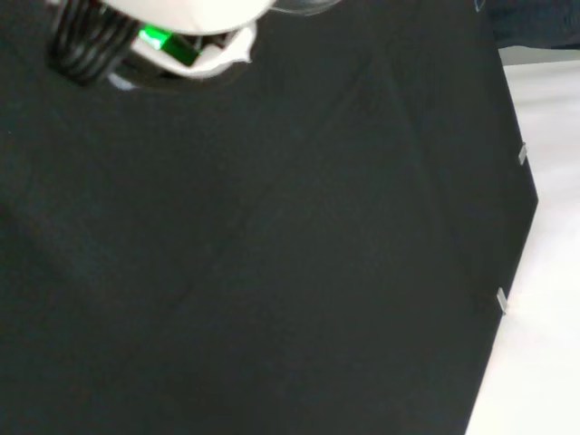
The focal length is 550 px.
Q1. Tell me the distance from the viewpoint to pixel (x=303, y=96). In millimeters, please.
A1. 487

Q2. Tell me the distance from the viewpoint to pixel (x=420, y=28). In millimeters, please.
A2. 672

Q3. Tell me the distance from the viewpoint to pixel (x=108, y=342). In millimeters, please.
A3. 334

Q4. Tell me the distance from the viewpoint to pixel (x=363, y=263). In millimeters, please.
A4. 565

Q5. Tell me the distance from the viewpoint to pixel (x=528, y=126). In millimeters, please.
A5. 1097

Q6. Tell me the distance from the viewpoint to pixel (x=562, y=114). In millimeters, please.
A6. 1085

